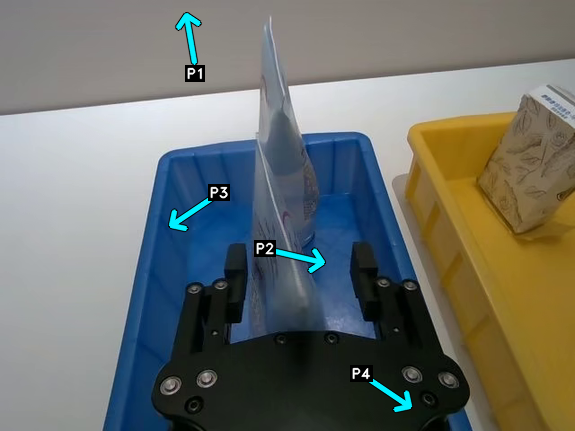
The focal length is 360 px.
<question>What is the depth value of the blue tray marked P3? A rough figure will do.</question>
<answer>12 inches</answer>
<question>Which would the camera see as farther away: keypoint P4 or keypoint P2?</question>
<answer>Keypoint P2</answer>
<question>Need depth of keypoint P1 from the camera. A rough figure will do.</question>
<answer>15 inches</answer>
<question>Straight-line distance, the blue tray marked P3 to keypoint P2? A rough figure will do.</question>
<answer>5 inches</answer>
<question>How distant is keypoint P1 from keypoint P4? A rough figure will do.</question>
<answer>16 inches</answer>
